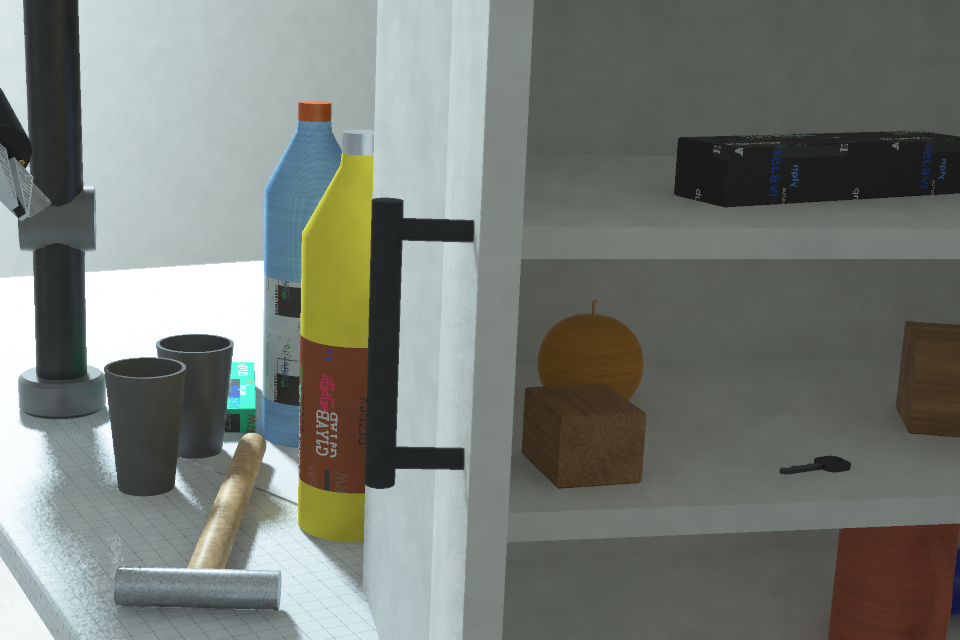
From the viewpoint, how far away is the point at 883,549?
0.917 metres

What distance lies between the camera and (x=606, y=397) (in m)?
0.822

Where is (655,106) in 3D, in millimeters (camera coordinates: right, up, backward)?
(121, 148, -1017)

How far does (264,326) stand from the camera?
1.347m

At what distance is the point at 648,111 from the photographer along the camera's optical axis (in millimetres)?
1017

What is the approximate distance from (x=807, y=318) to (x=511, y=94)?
0.655 metres

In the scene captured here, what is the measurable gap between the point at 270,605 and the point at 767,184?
44.3cm

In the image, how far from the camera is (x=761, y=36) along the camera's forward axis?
1021 millimetres

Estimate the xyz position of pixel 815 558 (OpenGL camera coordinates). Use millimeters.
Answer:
(252, -179, -1104)

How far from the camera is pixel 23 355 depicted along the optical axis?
1618 mm

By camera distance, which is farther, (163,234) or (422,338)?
(163,234)

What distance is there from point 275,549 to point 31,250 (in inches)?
17.69

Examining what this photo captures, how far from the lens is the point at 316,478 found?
1.130m

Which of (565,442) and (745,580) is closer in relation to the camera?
(565,442)

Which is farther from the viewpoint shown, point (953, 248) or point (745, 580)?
point (745, 580)

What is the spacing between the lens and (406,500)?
2.838 ft

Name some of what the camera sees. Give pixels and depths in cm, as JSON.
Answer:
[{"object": "hammer", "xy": [210, 554], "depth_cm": 103.5}, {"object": "block", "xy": [583, 435], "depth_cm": 78.9}]

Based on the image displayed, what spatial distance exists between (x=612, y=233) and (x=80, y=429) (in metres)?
0.796
